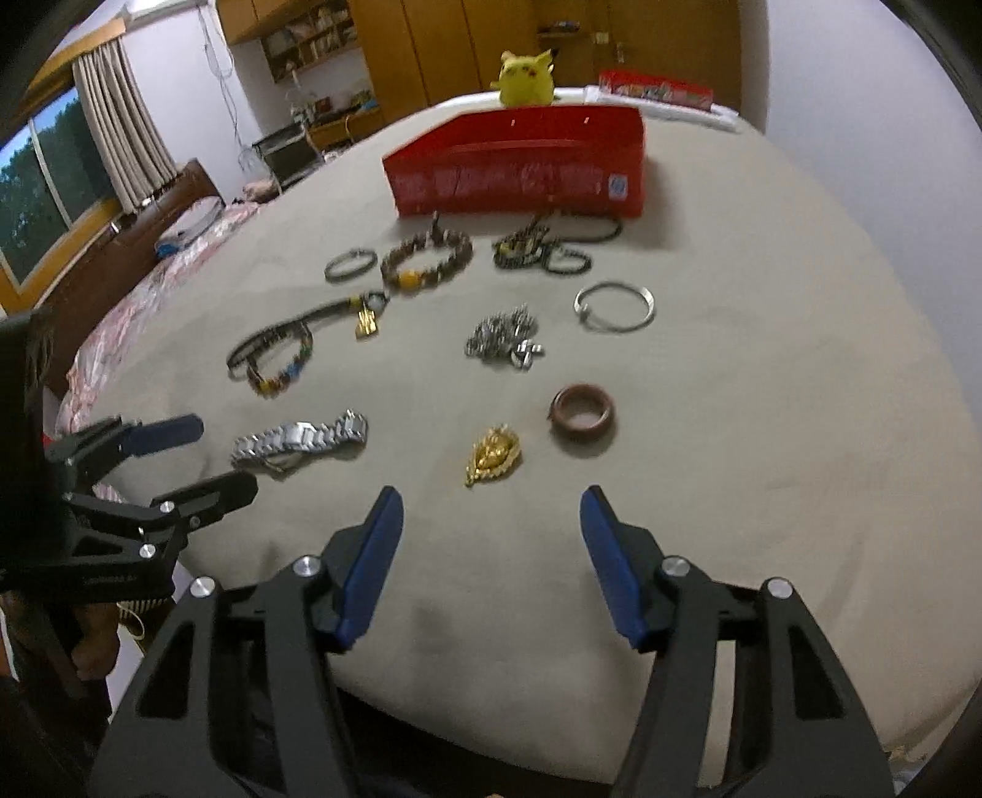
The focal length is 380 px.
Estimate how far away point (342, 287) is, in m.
0.278
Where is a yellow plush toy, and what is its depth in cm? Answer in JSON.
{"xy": [523, 81], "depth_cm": 58.8}
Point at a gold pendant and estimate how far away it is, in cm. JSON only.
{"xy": [366, 328], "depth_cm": 23.4}
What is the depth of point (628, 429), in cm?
16.2
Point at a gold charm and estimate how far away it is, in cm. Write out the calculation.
Location: (496, 453)
Edge pixels: (465, 484), (516, 433)
Size in the image = √((516 - 465)² + (484 - 433)²) = 72 px
Physical size ≈ 3.1 cm
Distance from the camera = focal length × physical size / size in the image = 380 × 3.1 / 72 = 16.4 cm
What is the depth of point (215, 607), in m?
0.055
